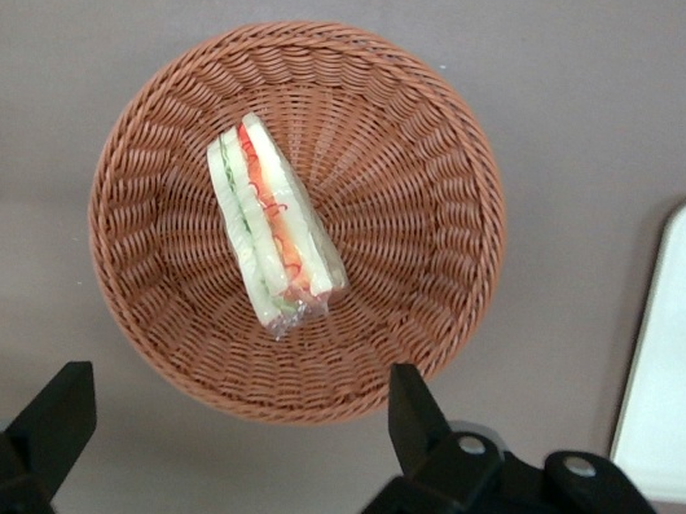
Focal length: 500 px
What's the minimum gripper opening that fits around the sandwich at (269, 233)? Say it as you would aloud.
six centimetres
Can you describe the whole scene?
A round, woven brown basket sits on a plain grey surface and holds a sandwich in clear wrapping, with white bread and red, orange and green filling showing. Two black gripper fingers reach in from the bottom of the picture. Part of a white object with a rounded corner is visible at the right edge.
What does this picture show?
A wrapped sandwich lies in a round brown wicker basket on a grey surface, with black gripper parts at the bottom of the view.
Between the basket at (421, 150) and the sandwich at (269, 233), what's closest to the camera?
the sandwich
